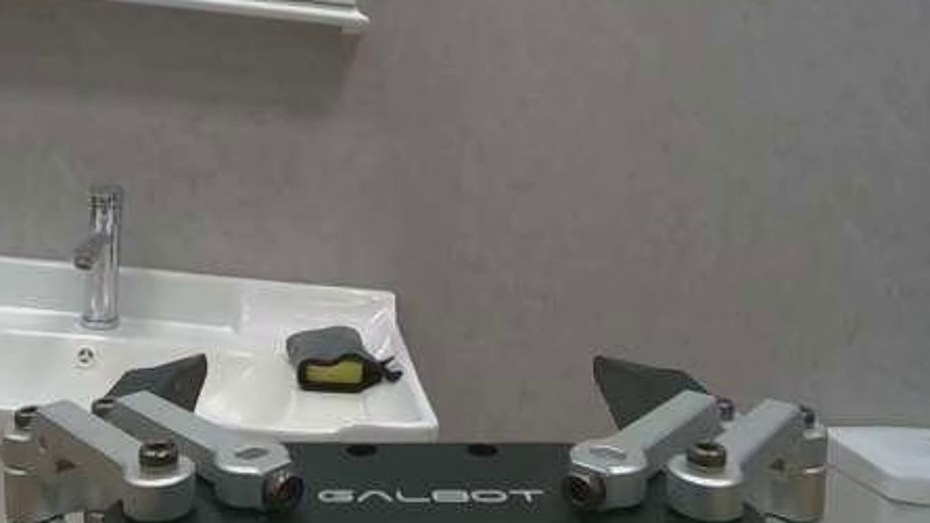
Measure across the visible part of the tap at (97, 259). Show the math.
Physical size: about 19.5 cm
Edges: (94, 329), (101, 185)
Size in pixels = sqrt((101 - 94)^2 + (329 - 185)^2) = 144 px
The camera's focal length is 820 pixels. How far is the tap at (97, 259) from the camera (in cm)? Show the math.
Distance from the camera = focal length * physical size / size in pixels = 820 * 19.5 / 144 = 111.0 cm
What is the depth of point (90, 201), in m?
1.147
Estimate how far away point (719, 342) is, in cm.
120.6
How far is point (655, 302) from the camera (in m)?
1.199
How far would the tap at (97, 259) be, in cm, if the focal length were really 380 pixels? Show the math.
Distance from the camera = focal length * physical size / size in pixels = 380 * 19.5 / 144 = 51.5 cm
